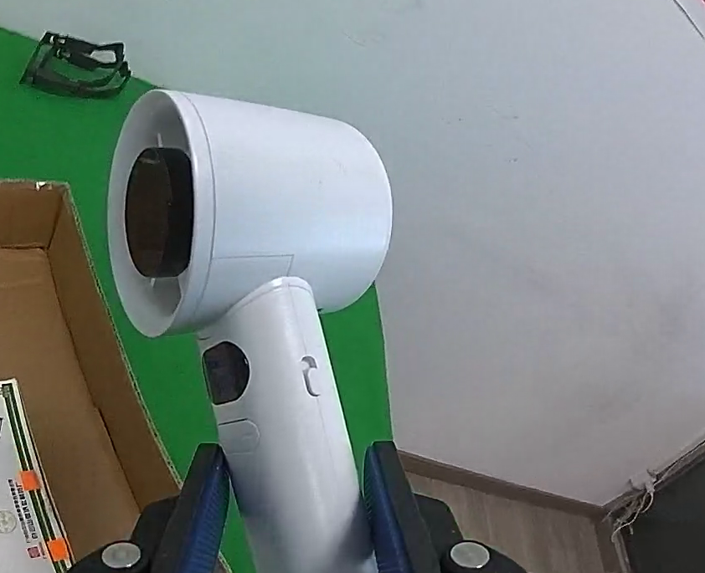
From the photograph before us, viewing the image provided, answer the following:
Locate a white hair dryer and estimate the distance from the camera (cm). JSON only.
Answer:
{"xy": [274, 211], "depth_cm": 10.8}

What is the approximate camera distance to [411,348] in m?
1.128

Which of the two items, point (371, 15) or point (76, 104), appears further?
point (371, 15)

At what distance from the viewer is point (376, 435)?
48.3 centimetres

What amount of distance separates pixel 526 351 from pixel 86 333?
40.75 inches

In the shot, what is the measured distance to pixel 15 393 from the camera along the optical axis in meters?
0.276

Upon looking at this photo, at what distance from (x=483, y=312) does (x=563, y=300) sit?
0.185m

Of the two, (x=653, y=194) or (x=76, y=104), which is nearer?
(x=76, y=104)

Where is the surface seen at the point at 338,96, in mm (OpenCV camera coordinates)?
(-16, -293, 753)

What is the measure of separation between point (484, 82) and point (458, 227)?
279mm

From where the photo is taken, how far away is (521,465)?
1529mm

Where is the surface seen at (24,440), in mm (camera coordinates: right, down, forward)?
(-201, 94, 259)

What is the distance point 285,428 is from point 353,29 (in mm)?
709

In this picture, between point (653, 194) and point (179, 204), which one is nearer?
point (179, 204)

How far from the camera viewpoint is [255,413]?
106 mm

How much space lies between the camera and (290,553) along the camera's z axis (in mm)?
98

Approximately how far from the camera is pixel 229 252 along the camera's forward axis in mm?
104

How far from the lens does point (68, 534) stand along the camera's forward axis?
0.243 meters

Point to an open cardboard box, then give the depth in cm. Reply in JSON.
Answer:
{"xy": [81, 261], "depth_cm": 33.8}
